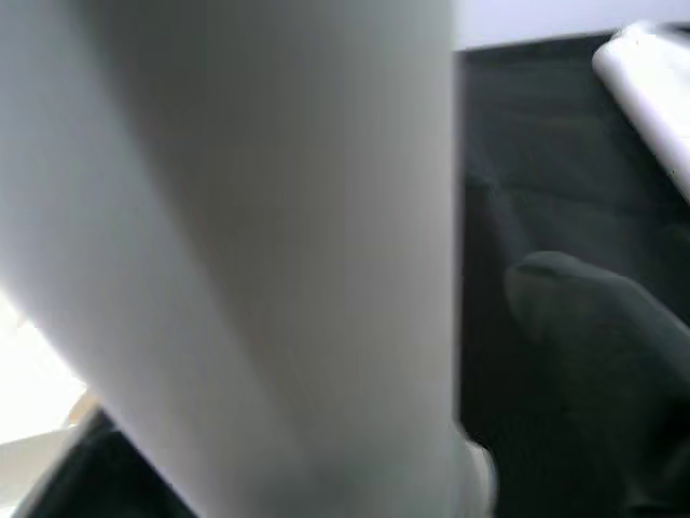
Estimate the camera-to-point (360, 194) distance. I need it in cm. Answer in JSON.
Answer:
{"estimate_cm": 4.0}
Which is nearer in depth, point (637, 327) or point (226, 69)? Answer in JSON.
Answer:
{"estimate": "point (226, 69)"}
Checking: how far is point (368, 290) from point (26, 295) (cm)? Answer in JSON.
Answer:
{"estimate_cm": 3.8}
